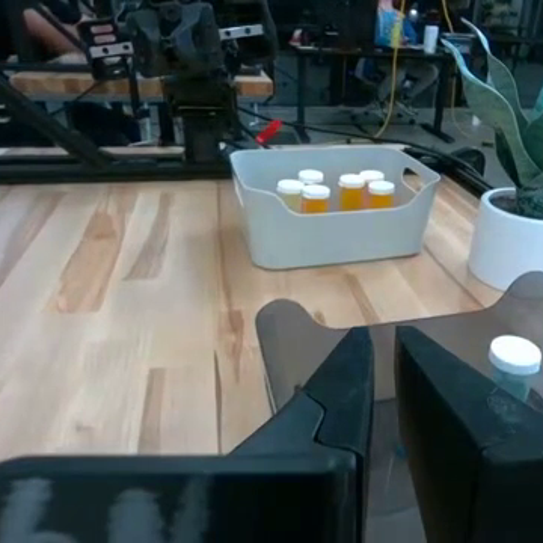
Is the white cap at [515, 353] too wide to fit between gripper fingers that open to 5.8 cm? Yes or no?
no

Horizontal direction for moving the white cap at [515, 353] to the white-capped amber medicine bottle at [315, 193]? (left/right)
left

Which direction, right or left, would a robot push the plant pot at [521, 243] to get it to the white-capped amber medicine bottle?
left

